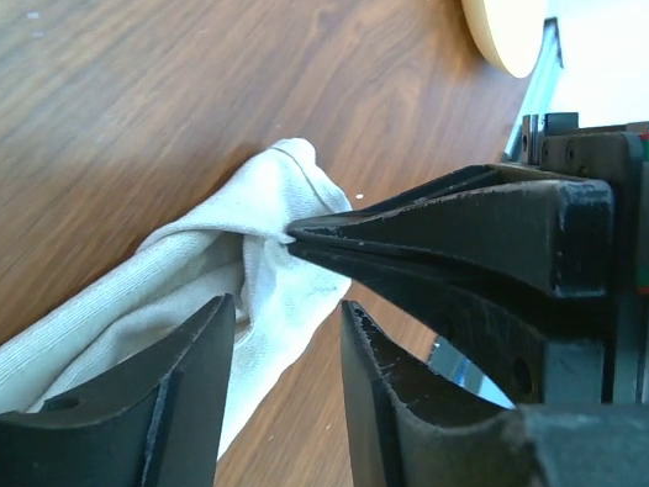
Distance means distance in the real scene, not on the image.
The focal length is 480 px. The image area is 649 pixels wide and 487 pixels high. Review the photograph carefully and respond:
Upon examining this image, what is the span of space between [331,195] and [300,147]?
0.081 ft

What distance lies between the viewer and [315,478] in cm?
26.5

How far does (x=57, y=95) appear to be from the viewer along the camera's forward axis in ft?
0.463

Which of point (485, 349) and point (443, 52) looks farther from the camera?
point (443, 52)

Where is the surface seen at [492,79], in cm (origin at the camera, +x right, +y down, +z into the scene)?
(16.1, -15.7, 45.7)

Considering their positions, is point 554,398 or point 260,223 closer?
point 554,398

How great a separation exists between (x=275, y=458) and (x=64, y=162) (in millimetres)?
169

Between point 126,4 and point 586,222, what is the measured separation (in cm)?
15.4

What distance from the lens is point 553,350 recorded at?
94mm

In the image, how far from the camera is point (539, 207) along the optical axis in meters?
0.094

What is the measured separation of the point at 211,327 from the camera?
0.375ft

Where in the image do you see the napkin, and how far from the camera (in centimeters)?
(157, 281), 16.6 centimeters

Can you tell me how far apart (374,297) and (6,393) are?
0.691 ft

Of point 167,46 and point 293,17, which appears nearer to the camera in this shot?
point 167,46

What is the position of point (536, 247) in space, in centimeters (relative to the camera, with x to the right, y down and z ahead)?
(4.2, 0.1, 9.6)

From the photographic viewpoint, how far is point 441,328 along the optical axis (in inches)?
5.34

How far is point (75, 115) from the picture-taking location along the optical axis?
146 millimetres

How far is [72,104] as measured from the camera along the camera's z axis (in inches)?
5.71
